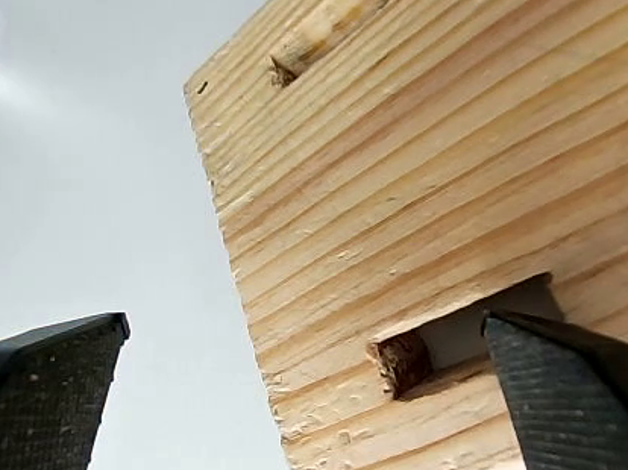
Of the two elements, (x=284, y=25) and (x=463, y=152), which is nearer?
(x=463, y=152)

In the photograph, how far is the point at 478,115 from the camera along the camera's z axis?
12.3cm

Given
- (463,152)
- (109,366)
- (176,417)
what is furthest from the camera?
(176,417)

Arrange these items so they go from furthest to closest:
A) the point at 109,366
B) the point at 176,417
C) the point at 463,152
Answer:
the point at 176,417, the point at 463,152, the point at 109,366

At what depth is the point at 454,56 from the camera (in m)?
0.134

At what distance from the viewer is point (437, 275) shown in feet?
0.372

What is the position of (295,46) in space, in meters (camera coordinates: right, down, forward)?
(-0.008, -0.070, 0.185)

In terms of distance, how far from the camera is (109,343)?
0.290 ft

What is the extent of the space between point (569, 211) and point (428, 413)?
5.3 centimetres

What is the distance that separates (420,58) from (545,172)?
0.052 metres

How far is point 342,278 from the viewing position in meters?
0.129

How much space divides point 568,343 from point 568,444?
0.050 feet

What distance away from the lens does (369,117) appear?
0.472ft

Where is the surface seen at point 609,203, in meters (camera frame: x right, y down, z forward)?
(0.060, -0.006, 0.099)

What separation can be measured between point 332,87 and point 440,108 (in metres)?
0.041

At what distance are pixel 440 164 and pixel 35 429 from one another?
10.6 centimetres

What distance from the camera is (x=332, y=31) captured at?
18.2 centimetres

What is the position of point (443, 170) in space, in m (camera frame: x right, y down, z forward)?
(0.033, -0.016, 0.123)

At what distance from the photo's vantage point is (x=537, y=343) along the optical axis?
7.5 centimetres

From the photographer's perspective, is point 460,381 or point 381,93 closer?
point 460,381

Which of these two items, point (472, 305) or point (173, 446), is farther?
point (173, 446)

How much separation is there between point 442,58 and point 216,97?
97 millimetres

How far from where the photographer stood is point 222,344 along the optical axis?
0.562 feet
